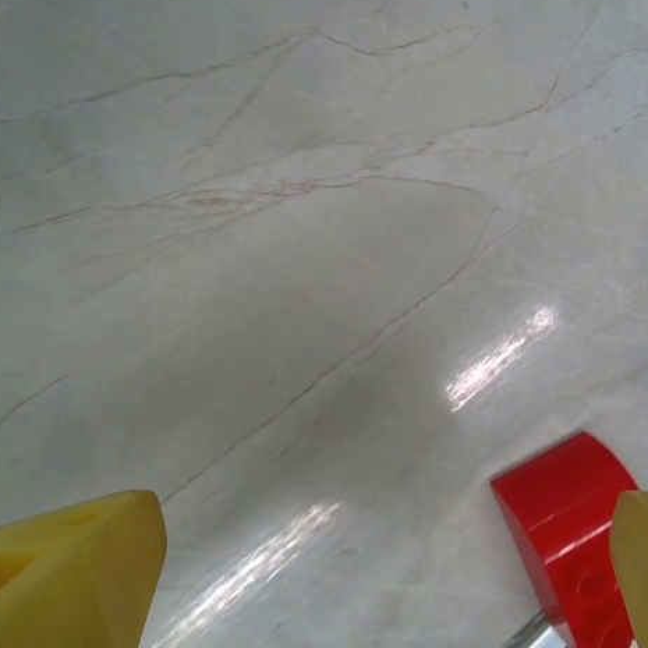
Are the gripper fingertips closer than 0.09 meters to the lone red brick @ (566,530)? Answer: yes
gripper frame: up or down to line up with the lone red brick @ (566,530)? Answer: down
